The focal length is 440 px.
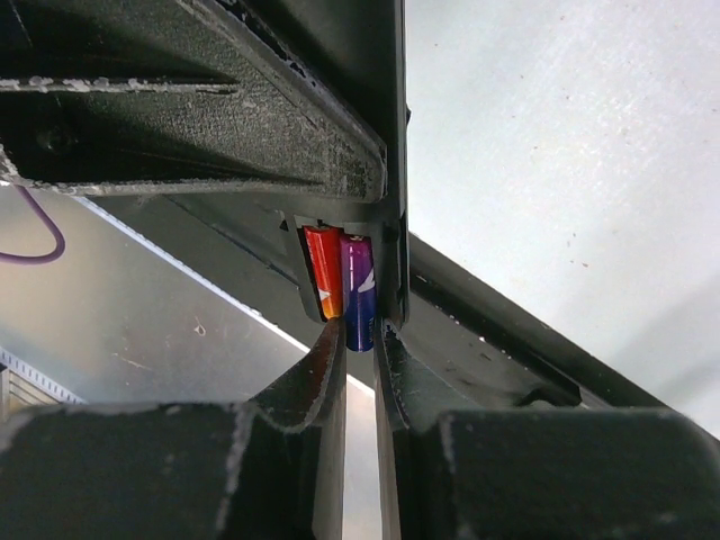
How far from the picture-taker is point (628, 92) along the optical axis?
24.7cm

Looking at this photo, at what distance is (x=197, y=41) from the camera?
0.08 m

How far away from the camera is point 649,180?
266 mm

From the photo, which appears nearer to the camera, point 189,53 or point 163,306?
point 189,53

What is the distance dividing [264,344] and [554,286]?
0.908 ft

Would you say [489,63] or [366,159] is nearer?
[366,159]

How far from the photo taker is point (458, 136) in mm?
289

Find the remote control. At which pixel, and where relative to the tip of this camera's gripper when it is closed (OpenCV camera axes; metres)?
(390, 124), offset (0.007, -0.048, -0.057)

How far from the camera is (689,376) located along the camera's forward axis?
323 millimetres

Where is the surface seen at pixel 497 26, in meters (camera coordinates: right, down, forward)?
(0.077, -0.142, 0.251)

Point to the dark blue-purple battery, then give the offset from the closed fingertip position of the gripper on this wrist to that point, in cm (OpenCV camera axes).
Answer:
(359, 295), offset (0.0, -1.0, -1.8)

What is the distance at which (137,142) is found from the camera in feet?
0.33

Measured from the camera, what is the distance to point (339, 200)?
10.9cm

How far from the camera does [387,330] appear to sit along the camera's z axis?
123 millimetres

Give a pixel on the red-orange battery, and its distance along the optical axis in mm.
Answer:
[324,270], 129 mm

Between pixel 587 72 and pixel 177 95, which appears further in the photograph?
pixel 587 72

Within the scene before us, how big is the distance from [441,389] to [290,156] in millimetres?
57

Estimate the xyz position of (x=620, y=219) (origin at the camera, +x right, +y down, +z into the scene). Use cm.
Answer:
(16.6, -3.4, 28.3)

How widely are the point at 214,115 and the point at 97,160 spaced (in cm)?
3.4

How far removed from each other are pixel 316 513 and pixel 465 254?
0.29 meters
